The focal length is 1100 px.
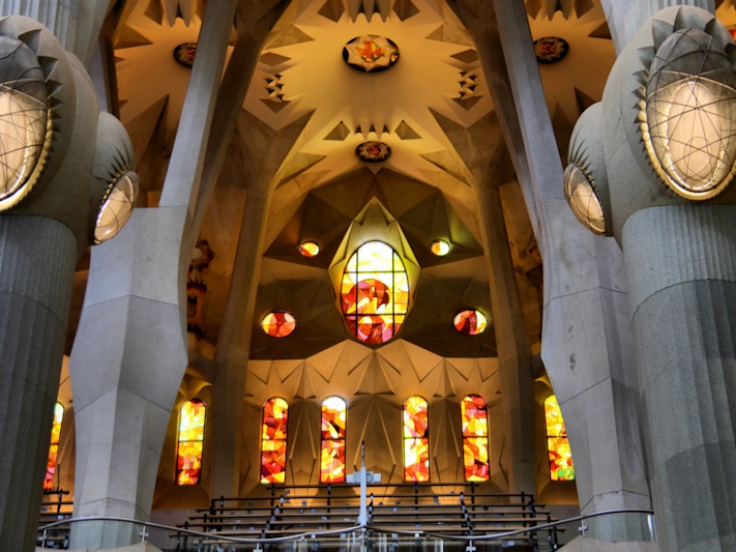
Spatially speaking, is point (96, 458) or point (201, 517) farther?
point (201, 517)

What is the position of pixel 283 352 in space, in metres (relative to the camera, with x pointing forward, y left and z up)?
(21.65, 1.67, -1.50)

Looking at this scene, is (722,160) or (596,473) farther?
(596,473)

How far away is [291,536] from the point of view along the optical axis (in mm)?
10429

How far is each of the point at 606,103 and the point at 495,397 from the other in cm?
1174

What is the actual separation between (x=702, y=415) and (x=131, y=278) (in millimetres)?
7946

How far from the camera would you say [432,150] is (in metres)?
22.5

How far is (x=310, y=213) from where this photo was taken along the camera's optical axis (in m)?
23.4

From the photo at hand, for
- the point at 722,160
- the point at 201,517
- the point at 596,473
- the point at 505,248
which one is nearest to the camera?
the point at 722,160

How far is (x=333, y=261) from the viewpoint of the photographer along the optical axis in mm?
23008

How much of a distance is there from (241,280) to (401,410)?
4032 mm

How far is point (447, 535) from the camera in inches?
422

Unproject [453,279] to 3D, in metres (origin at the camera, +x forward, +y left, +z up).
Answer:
(22.63, -1.76, -0.06)

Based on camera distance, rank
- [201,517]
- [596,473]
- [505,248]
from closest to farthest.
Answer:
[596,473] < [201,517] < [505,248]

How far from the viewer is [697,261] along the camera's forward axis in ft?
29.5

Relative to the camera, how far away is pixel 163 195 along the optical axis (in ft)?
49.3

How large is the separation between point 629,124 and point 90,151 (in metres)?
4.75

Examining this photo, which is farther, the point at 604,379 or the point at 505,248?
the point at 505,248

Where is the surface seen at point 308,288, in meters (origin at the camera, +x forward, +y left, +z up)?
(22.53, 1.21, -0.25)

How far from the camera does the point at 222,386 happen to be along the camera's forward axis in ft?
64.2

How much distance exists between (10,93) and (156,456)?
5641 millimetres

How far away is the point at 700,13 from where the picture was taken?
31.2ft

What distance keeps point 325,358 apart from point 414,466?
109 inches
